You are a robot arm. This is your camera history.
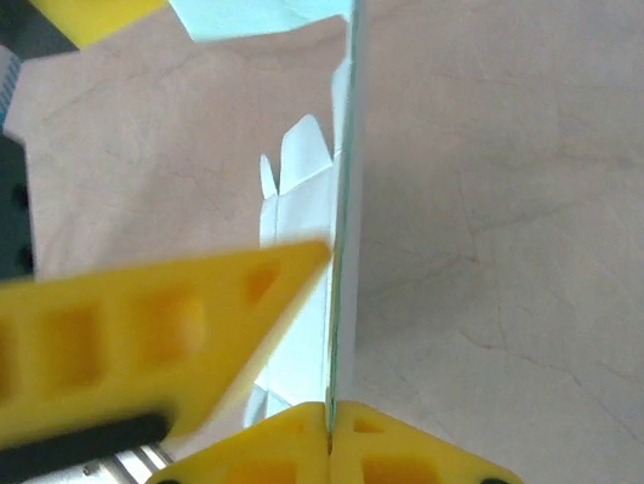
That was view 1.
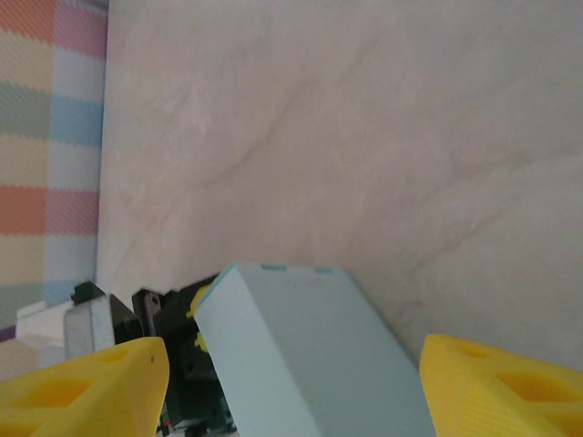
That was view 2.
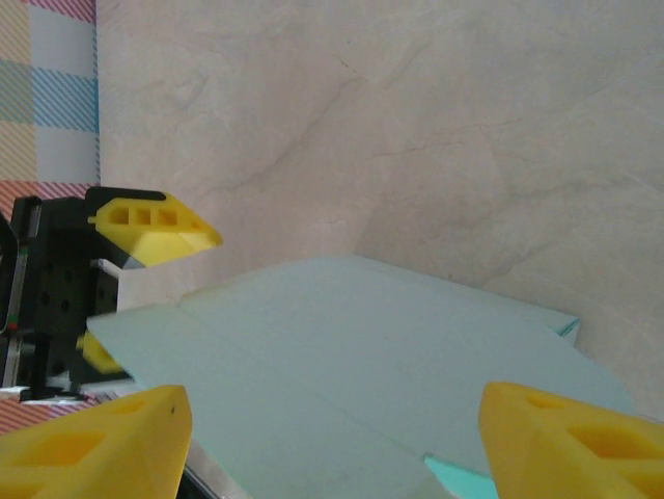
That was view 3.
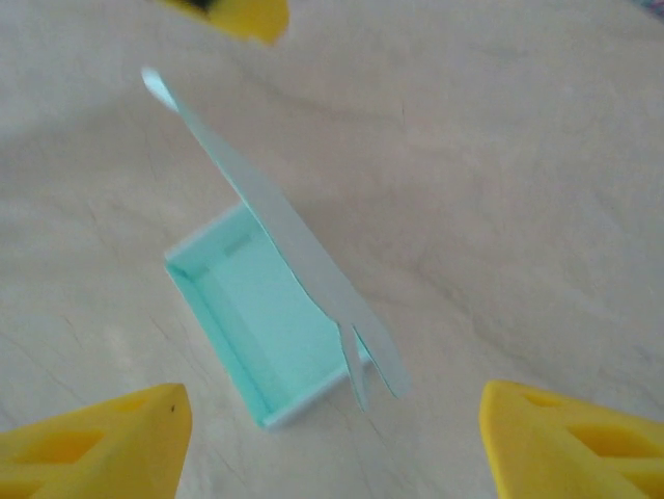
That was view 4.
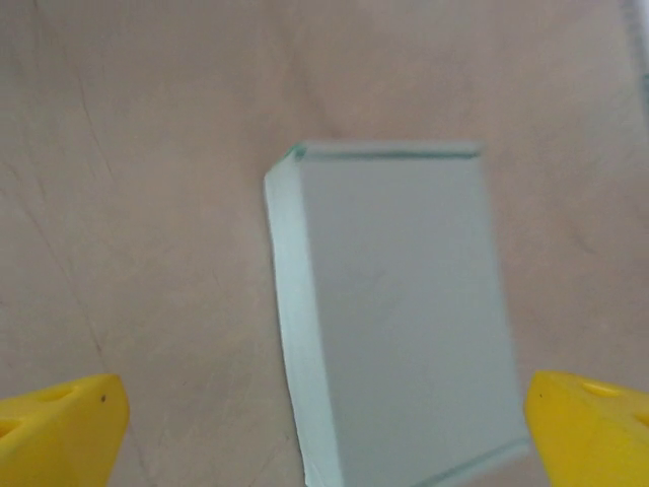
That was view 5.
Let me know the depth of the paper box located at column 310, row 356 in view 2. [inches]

6.3 inches

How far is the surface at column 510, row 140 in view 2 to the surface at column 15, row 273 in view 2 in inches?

30.0 inches

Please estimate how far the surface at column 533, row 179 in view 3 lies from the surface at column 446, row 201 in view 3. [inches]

2.0 inches

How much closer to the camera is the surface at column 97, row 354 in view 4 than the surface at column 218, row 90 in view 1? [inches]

3.6 inches

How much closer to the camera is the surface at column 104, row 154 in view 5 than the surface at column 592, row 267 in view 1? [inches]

3.8 inches

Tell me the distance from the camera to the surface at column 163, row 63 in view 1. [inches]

18.5 inches

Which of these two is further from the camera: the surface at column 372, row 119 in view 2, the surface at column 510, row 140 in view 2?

the surface at column 372, row 119 in view 2

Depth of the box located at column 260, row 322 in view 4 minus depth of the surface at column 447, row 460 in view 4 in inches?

1.9 inches

